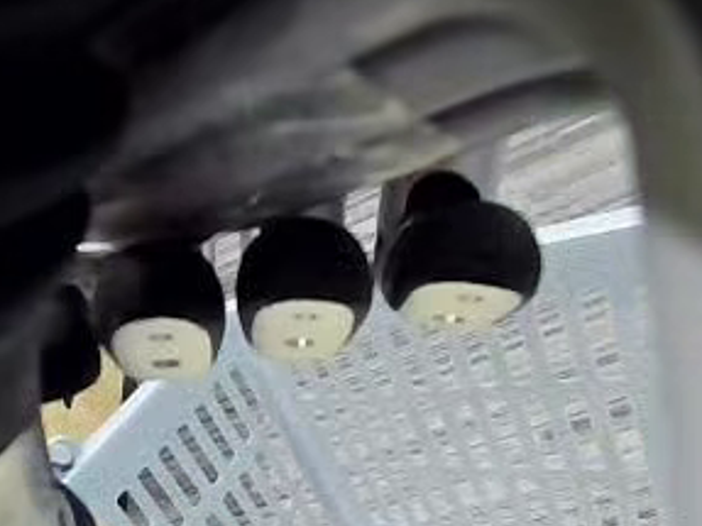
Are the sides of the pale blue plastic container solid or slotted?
Slotted, with many openings

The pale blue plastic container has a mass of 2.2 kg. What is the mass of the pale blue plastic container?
2.2 kg

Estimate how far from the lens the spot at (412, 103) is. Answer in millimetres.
~78 millimetres.

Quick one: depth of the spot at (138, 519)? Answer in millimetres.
~259 millimetres.

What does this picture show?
A blurry close-up shows three black rounded objects with cream-coloured faces in front of a pale blue slotted plastic basket.

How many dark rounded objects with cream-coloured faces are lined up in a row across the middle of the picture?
There are three of them in the row.

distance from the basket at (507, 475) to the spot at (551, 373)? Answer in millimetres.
~55 millimetres.

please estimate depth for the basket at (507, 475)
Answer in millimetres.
~318 millimetres.

